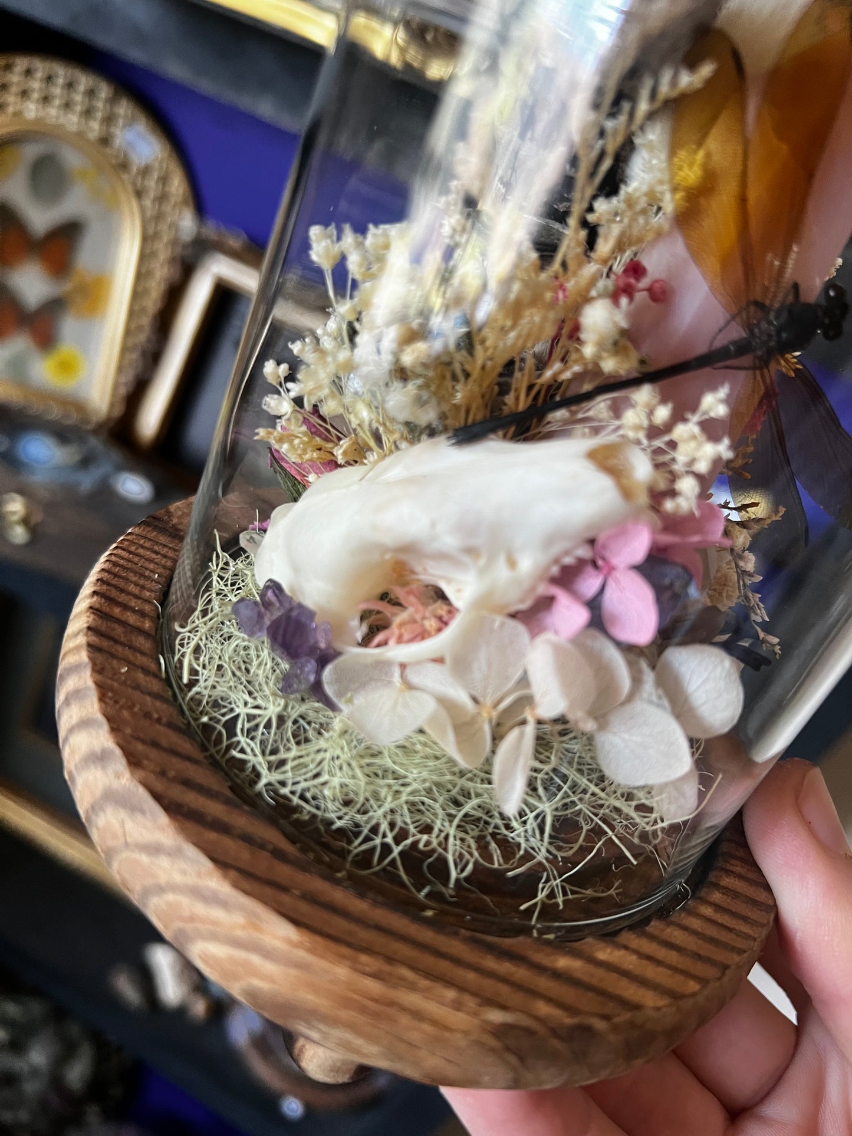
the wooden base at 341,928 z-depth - 0.157 m
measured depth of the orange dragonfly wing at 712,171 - 0.153 m
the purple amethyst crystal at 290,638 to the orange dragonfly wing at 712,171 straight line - 0.087 m
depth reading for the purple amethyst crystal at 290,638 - 0.167 m
